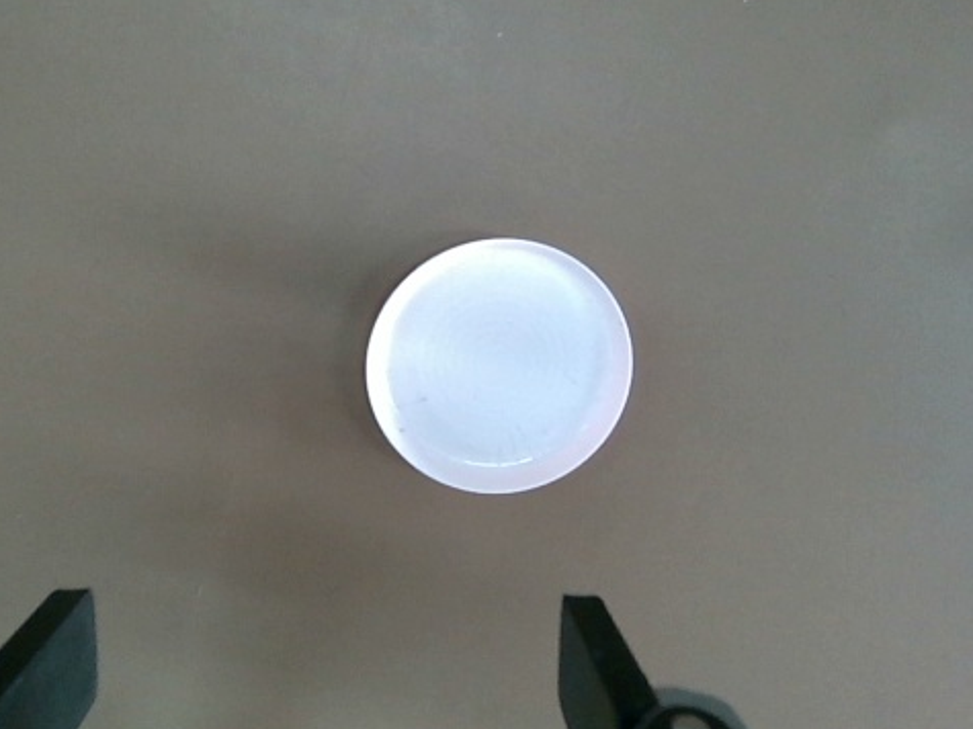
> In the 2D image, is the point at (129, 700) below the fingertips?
Yep
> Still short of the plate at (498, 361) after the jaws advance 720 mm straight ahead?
Nope
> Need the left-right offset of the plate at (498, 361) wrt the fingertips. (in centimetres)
9 cm to the right
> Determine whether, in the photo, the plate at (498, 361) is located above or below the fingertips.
Above
